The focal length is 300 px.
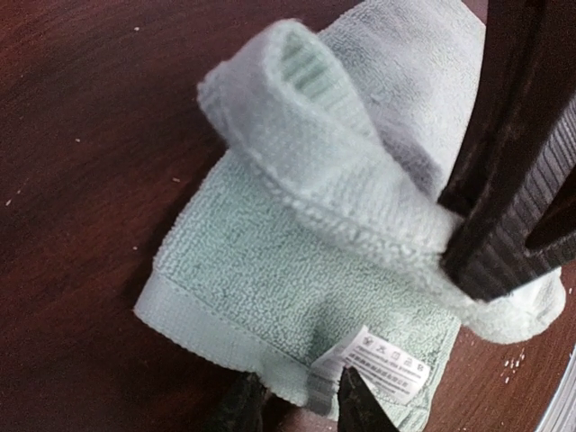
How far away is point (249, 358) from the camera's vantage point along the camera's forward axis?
93 millimetres

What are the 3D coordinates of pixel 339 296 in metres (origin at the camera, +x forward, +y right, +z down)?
(0.105, 0.016, 0.025)

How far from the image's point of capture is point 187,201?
0.096 meters

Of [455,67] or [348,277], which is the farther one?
[455,67]

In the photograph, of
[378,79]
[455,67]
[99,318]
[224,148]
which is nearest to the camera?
[99,318]

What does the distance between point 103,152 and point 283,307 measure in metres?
0.081

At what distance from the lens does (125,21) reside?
0.093 metres

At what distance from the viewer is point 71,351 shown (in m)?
0.075

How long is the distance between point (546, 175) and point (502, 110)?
0.016m

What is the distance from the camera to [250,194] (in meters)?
0.098

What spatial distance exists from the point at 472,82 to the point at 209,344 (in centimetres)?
19.8

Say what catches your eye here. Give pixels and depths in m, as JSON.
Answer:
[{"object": "white label", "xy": [387, 364], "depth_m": 0.104}]

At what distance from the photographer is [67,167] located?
0.267 ft

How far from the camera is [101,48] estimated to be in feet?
0.290

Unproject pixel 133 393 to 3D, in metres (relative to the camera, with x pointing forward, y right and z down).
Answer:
(0.080, -0.054, 0.056)

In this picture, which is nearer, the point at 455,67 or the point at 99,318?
the point at 99,318

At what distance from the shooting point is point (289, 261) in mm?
101

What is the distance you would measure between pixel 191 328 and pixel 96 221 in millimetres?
46
